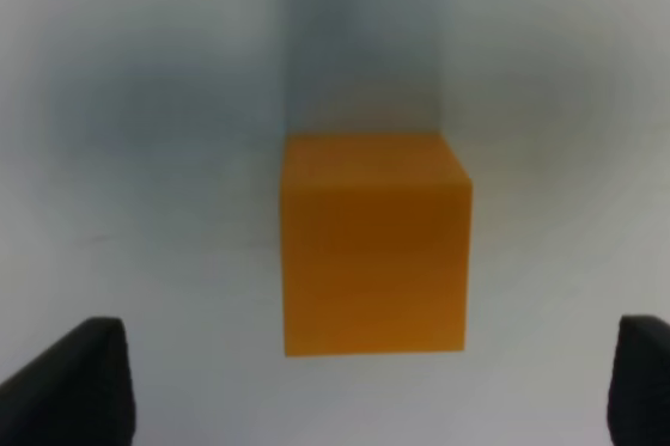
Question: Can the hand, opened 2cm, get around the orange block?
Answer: No

